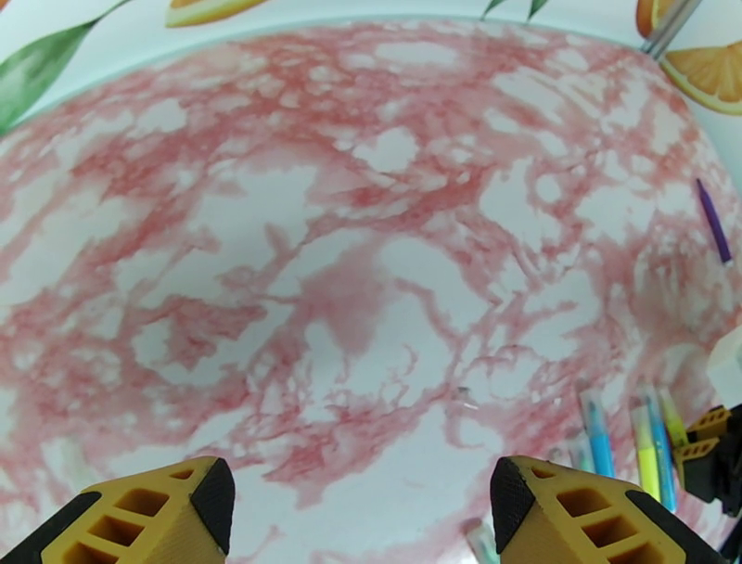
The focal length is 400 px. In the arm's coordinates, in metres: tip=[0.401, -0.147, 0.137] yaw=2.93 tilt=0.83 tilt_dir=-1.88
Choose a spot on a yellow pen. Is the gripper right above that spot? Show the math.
Yellow pen: at (640, 414)
Where the gripper would land: (339, 449)
Offset right in the image ~ 0.240 m
Offset up in the image ~ 0.001 m
Image right, in the arm's axes = (cos(yaw), sin(yaw)) = (cos(2.93), sin(2.93)) = (-0.978, 0.210)
Image up, in the arm's axes = (-sin(yaw), cos(yaw)) = (-0.210, -0.978)
Move = offset right * image right + offset up * image up = 0.240 * (-0.978, 0.210) + 0.001 * (-0.210, -0.978) = (-0.235, 0.049) m
New position = tip + move = (0.401, -0.147) + (-0.235, 0.049) = (0.166, -0.098) m
Distance to move = sqrt((-0.235)**2 + 0.049**2) = 0.240 m
Lined up (within 0.02 m)? 0.240 >= 0.02, so no
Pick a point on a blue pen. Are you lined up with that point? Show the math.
Blue pen: at (594, 416)
Where the gripper would land: (339, 449)
Offset right in the image ~ 0.183 m
Offset up in the image ~ 0.008 m
Image right, in the arm's axes = (cos(yaw), sin(yaw)) = (cos(2.93), sin(2.93)) = (-0.978, 0.210)
Image up, in the arm's axes = (-sin(yaw), cos(yaw)) = (-0.210, -0.978)
Move = offset right * image right + offset up * image up = 0.183 * (-0.978, 0.210) + 0.008 * (-0.210, -0.978) = (-0.181, 0.031) m
New position = tip + move = (0.401, -0.147) + (-0.181, 0.031) = (0.220, -0.116) m
Distance to move = sqrt((-0.181)**2 + 0.031**2) = 0.184 m
Lined up (within 0.02 m)? 0.184 >= 0.02, so no
